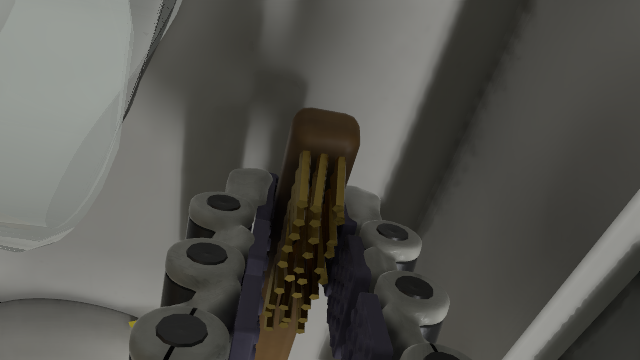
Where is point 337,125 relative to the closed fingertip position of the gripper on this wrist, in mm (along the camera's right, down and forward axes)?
(9, -29, -19)

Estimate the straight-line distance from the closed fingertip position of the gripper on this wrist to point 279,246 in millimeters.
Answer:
5

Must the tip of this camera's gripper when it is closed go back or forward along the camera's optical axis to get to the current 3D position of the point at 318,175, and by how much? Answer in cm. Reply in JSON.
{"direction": "back", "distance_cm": 2.4}

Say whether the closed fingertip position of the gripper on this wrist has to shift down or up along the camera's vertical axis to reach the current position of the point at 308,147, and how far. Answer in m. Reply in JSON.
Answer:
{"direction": "up", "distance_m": 0.024}

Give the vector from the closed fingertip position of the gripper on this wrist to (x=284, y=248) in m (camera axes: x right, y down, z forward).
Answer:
(-0.002, -0.002, -0.020)

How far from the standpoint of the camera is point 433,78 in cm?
17.2

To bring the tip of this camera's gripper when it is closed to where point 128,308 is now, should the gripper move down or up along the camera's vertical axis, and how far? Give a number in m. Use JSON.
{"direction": "down", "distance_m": 0.039}

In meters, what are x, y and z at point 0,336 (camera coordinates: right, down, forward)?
(-0.132, 0.065, 0.243)

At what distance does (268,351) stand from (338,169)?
87mm

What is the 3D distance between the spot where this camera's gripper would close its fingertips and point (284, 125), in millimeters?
50

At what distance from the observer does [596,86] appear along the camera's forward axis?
11.5 cm

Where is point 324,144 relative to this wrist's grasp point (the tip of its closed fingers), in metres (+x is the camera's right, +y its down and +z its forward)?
(0.006, -0.024, -0.020)

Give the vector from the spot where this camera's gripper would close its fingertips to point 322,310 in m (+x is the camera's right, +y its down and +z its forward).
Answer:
(0.006, 0.040, 0.103)

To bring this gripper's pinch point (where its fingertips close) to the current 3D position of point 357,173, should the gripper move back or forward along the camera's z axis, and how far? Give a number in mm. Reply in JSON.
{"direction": "forward", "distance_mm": 50}

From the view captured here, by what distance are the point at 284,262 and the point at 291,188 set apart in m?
0.017

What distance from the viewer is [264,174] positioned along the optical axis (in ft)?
0.507

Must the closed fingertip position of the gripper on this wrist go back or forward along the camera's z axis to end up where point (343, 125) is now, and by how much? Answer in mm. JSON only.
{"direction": "back", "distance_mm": 19}

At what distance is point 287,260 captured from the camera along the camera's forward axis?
13.3 centimetres

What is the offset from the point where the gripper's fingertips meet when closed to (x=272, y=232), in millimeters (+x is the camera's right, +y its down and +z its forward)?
(-7, -3, 2)

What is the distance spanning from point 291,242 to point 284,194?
0.015 meters
